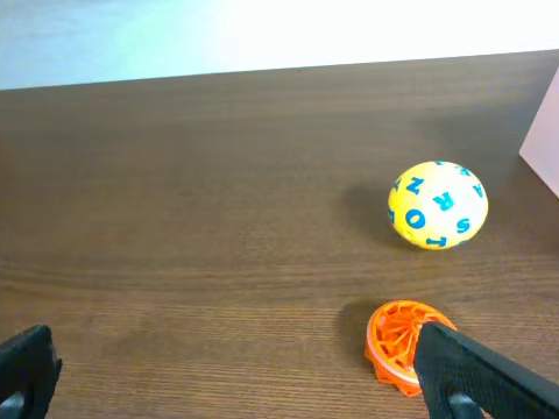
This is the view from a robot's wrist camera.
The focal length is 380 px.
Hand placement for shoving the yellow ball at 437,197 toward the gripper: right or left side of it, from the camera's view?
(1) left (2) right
2
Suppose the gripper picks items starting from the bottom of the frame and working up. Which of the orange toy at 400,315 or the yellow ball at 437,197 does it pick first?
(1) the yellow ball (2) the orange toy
2
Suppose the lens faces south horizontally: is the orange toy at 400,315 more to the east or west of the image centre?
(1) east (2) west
2
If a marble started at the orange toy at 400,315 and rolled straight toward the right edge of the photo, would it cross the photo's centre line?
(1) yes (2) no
2
